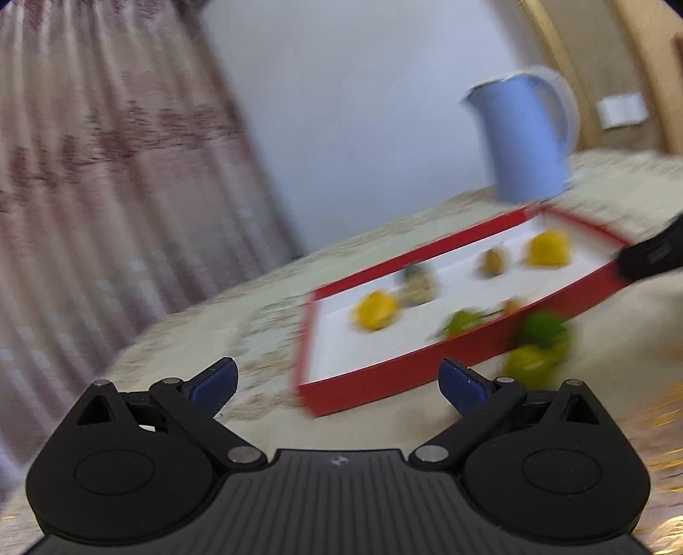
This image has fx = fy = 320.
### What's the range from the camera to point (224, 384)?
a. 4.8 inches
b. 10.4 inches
a

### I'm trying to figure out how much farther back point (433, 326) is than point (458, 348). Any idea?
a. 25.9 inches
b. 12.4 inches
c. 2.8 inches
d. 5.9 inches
c

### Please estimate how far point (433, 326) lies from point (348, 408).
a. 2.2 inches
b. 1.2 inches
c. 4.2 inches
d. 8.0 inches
c

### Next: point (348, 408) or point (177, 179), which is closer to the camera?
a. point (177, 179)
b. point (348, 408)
b

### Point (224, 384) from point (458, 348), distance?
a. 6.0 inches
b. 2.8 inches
a

